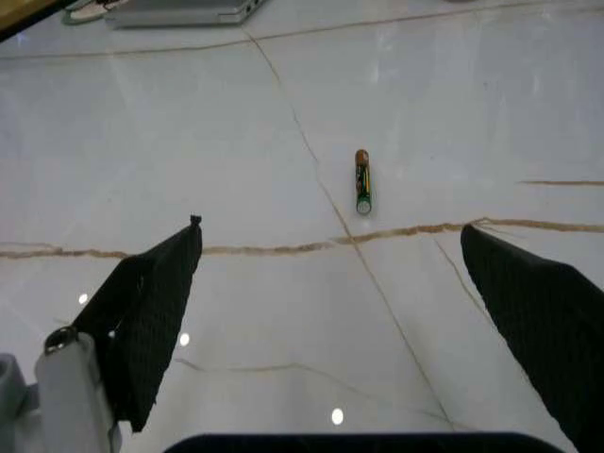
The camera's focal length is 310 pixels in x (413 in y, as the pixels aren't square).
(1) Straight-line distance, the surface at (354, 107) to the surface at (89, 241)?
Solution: 23.4 centimeters.
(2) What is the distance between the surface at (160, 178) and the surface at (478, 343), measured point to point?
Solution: 25.0 centimeters.
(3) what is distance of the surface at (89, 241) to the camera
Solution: 23.6 centimeters.
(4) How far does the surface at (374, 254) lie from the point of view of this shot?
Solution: 18.1 centimeters.
